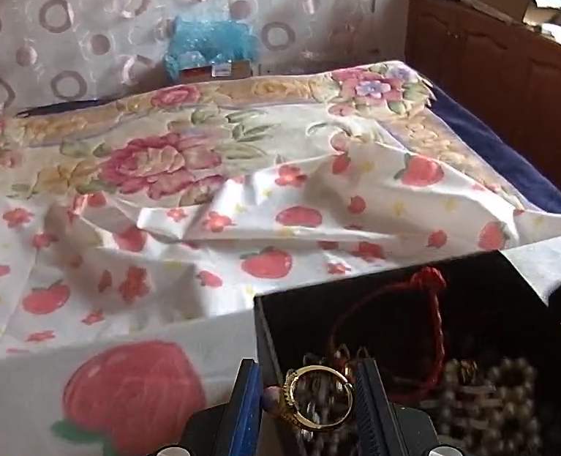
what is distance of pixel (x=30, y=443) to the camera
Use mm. 182 millimeters
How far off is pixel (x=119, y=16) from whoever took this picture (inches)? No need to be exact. 65 inches
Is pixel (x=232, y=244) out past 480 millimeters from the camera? yep
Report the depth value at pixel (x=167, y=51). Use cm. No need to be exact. 181 centimeters
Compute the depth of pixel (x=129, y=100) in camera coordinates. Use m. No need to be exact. 1.20 meters
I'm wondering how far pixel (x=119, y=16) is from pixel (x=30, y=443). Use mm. 1844 millimeters
